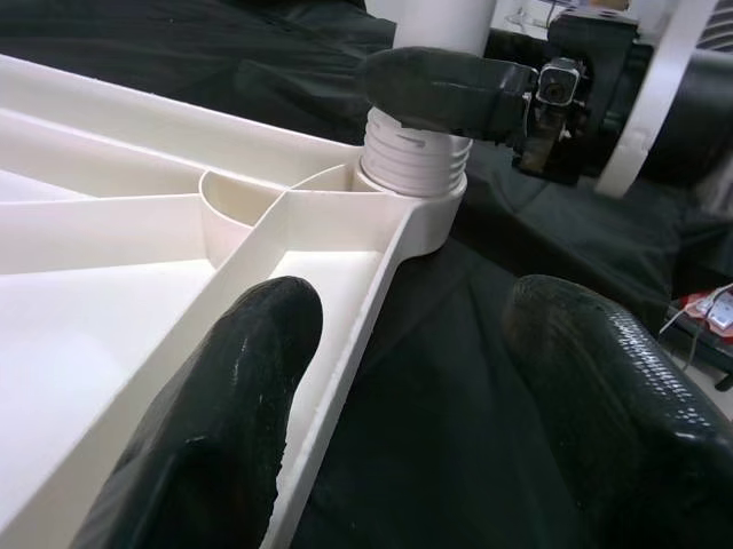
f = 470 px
> Estimate the distance that separates the spot at (617,289) and the spot at (391,411). Measure in metres. Leave out the unit.
0.169
> What's the as-the-crow-flies distance from the spot at (223,182) to the spot at (227,172) (metres)? Leave out the unit.
0.006
> Compare the depth of the spot at (78,196) and the spot at (588,324). Which is farther?
spot at (78,196)
